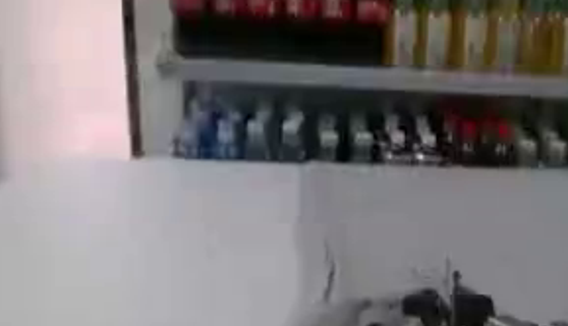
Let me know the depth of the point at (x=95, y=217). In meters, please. 0.505 meters
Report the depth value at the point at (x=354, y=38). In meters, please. 1.320 meters
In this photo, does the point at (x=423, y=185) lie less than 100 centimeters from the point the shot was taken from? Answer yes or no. yes
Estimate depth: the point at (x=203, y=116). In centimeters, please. 149.0 centimeters
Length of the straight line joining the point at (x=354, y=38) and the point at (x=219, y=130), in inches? 13.8 inches
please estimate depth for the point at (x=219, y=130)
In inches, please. 56.2 inches
